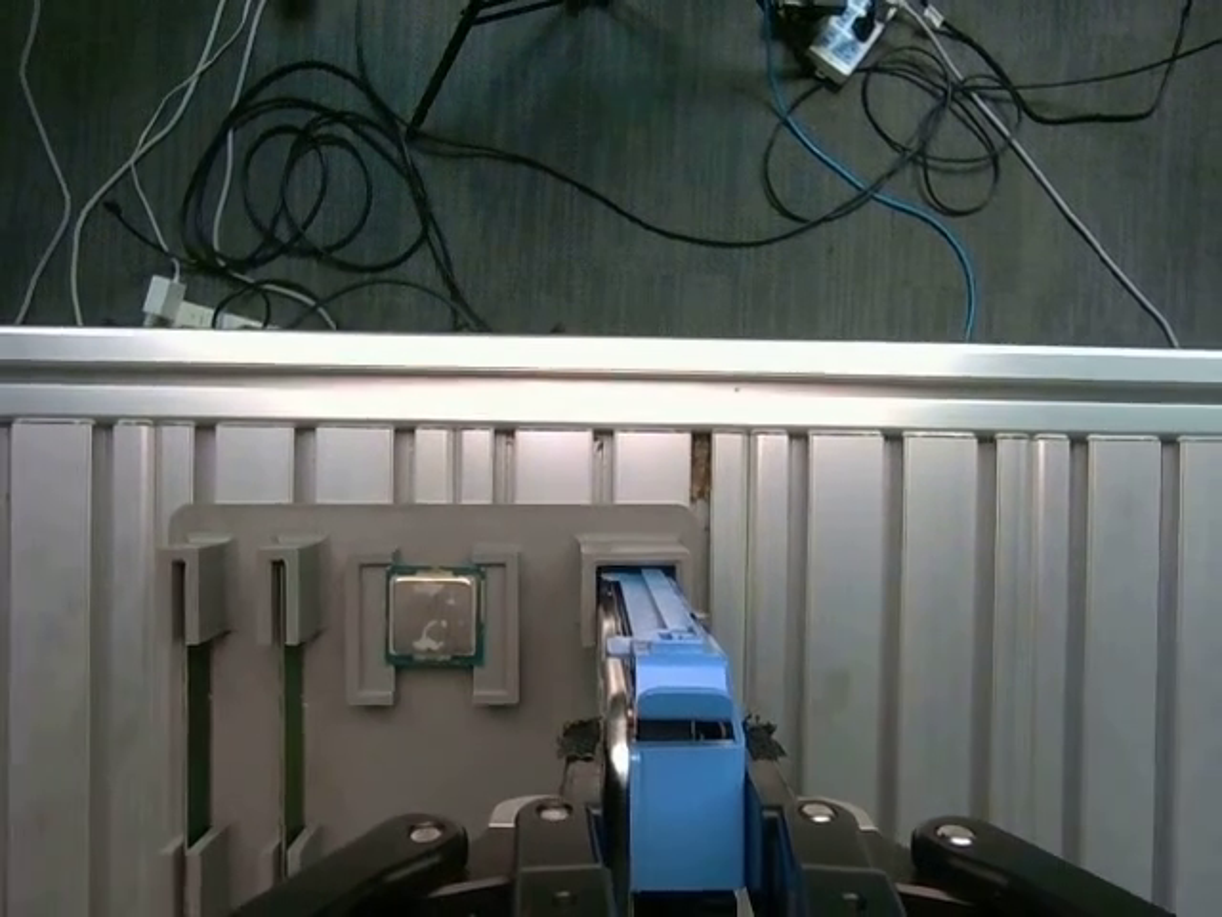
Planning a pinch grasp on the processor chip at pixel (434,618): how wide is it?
3.5 cm
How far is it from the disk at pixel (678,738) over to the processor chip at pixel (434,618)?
16.6 cm
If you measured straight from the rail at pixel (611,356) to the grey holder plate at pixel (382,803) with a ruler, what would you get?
19.7 cm
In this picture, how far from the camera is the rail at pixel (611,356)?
30.3 cm
